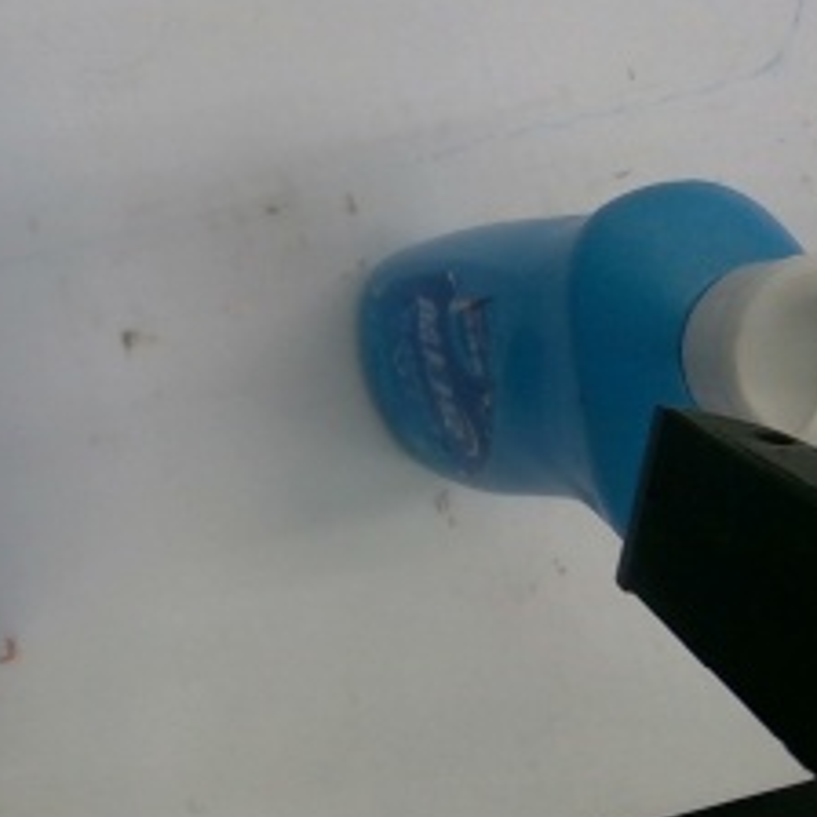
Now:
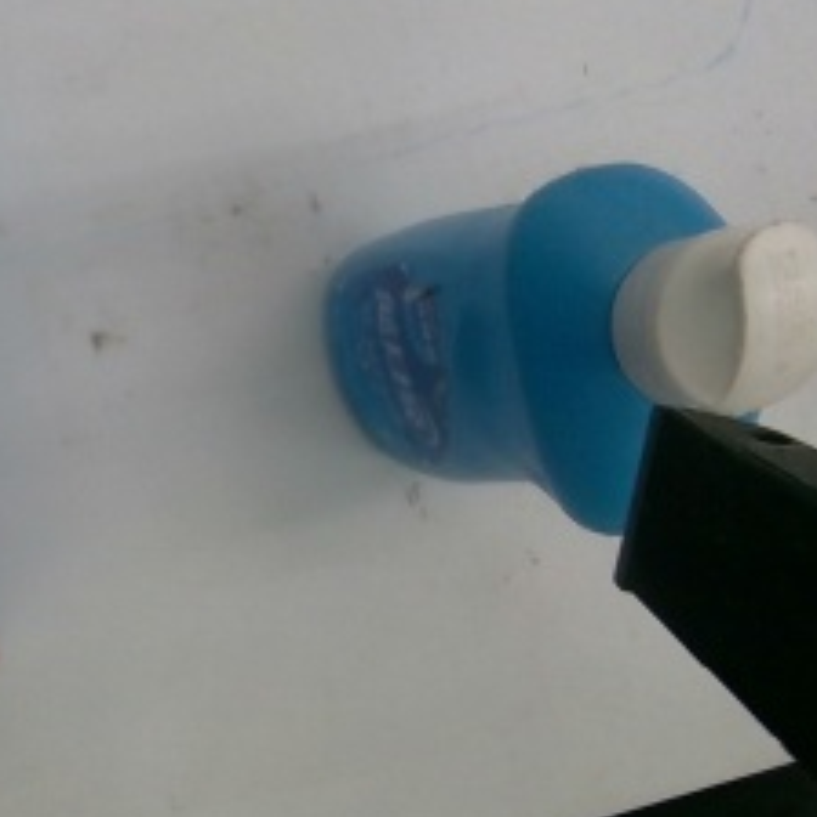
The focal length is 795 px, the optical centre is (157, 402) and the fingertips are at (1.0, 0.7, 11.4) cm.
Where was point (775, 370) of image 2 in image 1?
out of view
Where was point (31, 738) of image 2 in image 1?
[51, 736]
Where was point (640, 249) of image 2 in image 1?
[715, 272]
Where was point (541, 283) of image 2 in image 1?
[606, 302]
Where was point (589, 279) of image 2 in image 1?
[659, 300]
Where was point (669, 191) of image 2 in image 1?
[744, 212]
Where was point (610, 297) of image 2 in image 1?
[683, 319]
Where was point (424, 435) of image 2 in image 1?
[463, 446]
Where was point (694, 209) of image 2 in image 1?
[771, 233]
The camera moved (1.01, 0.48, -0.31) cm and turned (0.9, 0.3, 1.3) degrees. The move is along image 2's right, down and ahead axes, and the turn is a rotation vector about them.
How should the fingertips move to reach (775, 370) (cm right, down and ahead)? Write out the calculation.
In image 1: out of view, so can't triangulate
Depth by eye ≈ 13.2 cm
Right of the camera = (x − centre x) × depth / focal length = (775 − 157) × 13.2 / 795 = 10.3 cm
Down from the camera = (y − centre y) × depth / focal length = (370 − 402) × 13.2 / 795 = -0.5 cm
Offset = (right, down, depth) − fingertips = (10.3, -0.5, 13.2) − (1.0, 0.7, 11.4) = (9.3, -1.2, 1.8) cm
Is that point where the fingertips would close? no
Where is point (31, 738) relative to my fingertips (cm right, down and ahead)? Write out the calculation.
In image 1: (51, 736)
Lens distortion: small
Corrected for the turn = (51, 736) rotated by (-0.9, -0.3, -1.3) degrees = (54, 753)
Disparity in x = 54 − 31 = 23 px
Pixels from centre = 54 − 157 = -103 px
Depth = (focal length × move right − pixels from centre × move ahead) / disparity = (795 × 1.01 − (-103) × (-0.31)) / 23 = (802.95 − 31.93) / 23 = 771.02 / 23 = 33.5 cm
Right of the camera ≈ -5.4 cm
Down from the camera ≈ 14.3 cm
Offset = (right, down, depth) − fingertips = (-5.4, 14.3, 33.5) − (1.0, 0.7, 11.4) = (-6.4, 13.6, 22.1) cm
Is that point where the fingertips would close? no
